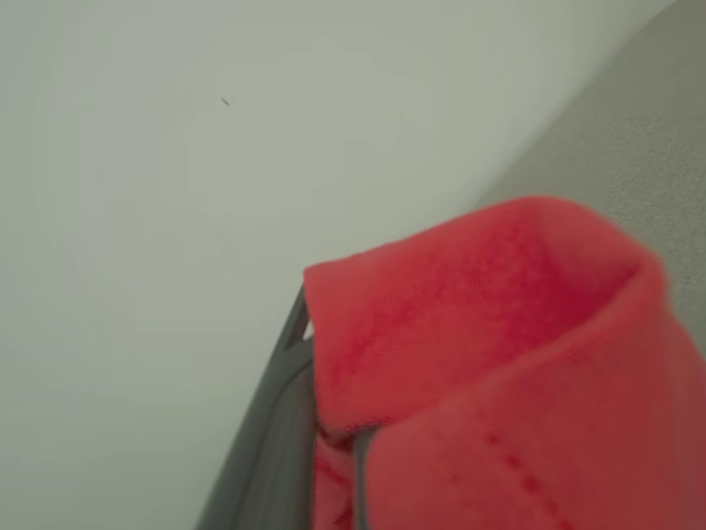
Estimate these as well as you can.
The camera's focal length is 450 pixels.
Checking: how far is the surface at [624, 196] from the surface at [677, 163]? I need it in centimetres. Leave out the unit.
3.9
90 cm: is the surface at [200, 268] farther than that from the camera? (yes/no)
No
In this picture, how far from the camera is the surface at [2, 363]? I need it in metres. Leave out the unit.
0.327
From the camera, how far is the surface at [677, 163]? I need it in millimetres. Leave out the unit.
305
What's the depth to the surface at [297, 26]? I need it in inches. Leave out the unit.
15.7
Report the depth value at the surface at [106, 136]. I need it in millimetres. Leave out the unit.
331
